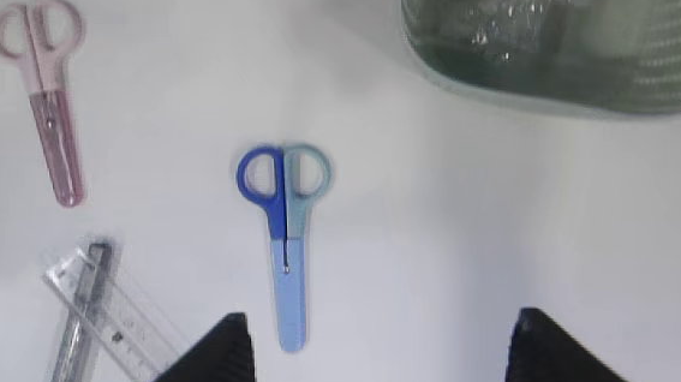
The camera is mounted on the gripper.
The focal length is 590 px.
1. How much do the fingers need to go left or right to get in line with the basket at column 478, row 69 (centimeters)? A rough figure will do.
Estimate: 6 centimeters to the right.
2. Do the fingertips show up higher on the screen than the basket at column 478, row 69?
No.
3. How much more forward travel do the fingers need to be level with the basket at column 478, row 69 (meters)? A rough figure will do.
0.24 meters along the approach axis.
